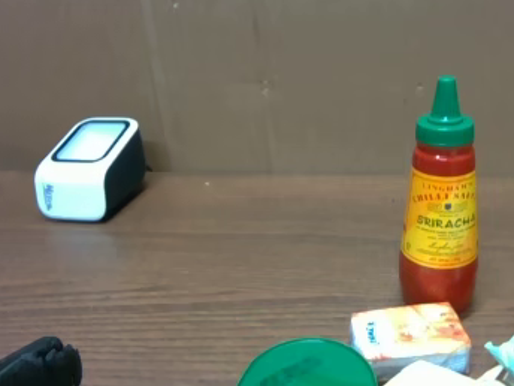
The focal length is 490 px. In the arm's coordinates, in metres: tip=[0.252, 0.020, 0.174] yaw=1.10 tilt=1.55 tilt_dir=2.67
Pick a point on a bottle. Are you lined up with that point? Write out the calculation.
Bottle: pixel (440, 234)
Spot straight below the gripper: below the image
Error right in the image: about 0.075 m
Error up in the image: about 0.236 m
Image right, in the arm's axes = (cos(yaw), sin(yaw)) = (cos(1.10), sin(1.10)) = (0.454, 0.891)
Image up, in the arm's axes = (-sin(yaw), cos(yaw)) = (-0.891, 0.454)
Move = error right * image right + error up * image up = 0.075 * (0.454, 0.891) + 0.236 * (-0.891, 0.454) = (-0.176, 0.174) m
Goal = tip + move = (0.252, 0.020) + (-0.176, 0.174) = (0.076, 0.194) m
Distance to move = sqrt((-0.176)^2 + 0.174^2) = 0.247 m
Lined up (within 0.02 m)? 0.247 >= 0.02, so no
